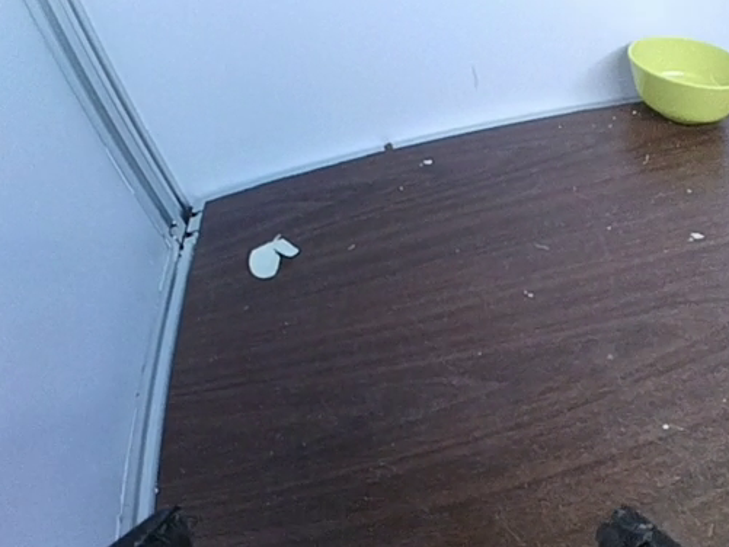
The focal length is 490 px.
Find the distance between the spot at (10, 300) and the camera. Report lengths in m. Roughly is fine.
0.24 metres
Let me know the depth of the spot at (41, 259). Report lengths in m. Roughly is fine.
0.28 metres
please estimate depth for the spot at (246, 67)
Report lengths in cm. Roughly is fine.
38 centimetres
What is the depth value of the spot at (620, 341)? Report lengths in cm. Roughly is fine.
24 centimetres
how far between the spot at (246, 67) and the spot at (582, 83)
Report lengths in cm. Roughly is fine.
31 centimetres
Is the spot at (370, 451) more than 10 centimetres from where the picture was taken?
yes
